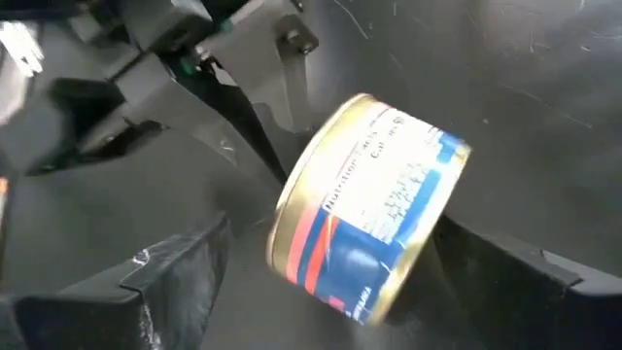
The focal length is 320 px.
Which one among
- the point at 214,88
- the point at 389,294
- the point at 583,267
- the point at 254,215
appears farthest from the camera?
the point at 254,215

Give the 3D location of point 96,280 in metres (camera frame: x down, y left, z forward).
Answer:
(0.022, 0.043, 0.063)

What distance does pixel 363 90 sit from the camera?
0.21 m

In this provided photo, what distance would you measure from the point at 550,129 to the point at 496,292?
0.438ft

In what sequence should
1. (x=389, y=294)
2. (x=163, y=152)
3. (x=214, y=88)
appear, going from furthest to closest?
(x=163, y=152)
(x=214, y=88)
(x=389, y=294)

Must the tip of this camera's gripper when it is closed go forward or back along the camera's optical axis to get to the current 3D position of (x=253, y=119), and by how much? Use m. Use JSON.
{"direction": "forward", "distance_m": 0.026}

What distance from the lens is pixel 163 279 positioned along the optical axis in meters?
0.07

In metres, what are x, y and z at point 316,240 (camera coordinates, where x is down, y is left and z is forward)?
(0.022, -0.002, 0.104)

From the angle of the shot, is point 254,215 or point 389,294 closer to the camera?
point 389,294

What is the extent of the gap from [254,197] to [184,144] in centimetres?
7.7

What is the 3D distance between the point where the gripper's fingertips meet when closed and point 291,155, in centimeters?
3.6

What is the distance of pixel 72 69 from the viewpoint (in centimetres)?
31.8

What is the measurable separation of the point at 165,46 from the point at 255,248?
0.12 m

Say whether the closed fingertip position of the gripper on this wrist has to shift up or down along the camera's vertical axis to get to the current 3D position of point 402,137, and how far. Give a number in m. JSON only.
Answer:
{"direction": "up", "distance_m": 0.030}

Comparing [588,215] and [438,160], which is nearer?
[438,160]

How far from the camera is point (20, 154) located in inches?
5.03

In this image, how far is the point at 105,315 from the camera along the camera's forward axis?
50mm

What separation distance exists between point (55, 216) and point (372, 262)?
0.866 feet

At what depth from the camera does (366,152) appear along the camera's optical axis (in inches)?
4.06

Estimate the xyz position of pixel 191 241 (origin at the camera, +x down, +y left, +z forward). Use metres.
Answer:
(0.017, 0.030, 0.080)

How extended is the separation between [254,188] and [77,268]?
5.53 inches

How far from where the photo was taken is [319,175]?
103mm

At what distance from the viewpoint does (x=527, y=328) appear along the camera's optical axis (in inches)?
2.67

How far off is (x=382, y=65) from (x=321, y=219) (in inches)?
5.82

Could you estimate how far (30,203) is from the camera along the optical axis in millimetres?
260

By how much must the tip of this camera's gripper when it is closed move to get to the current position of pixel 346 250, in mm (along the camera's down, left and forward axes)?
(6, -1, -9)

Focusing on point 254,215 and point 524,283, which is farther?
point 254,215
